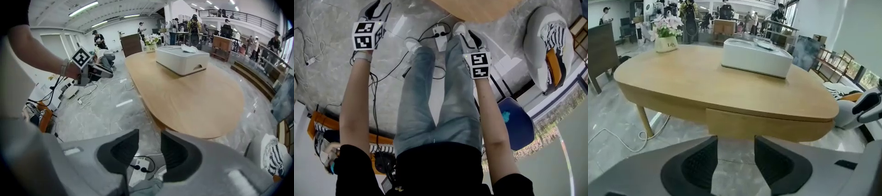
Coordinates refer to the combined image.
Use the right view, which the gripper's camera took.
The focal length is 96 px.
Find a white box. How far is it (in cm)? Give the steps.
Position in the image: (756, 56)
Opposite edges: (754, 71), (759, 46)
Size in the image = √((759 - 754)² + (71 - 46)²) = 25 px
Actual size ≈ 9.2 cm
Depth = focal length × actual size / size in the image = 96 × 9.2 / 25 = 35.3 cm
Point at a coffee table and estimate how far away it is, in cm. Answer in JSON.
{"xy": [716, 79], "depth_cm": 27.5}
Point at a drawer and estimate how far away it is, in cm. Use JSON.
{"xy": [745, 123], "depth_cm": 21.3}
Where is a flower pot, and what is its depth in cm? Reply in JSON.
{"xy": [666, 42], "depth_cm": 41.3}
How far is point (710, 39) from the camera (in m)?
3.195
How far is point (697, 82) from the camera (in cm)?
25.1
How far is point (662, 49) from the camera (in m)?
0.420
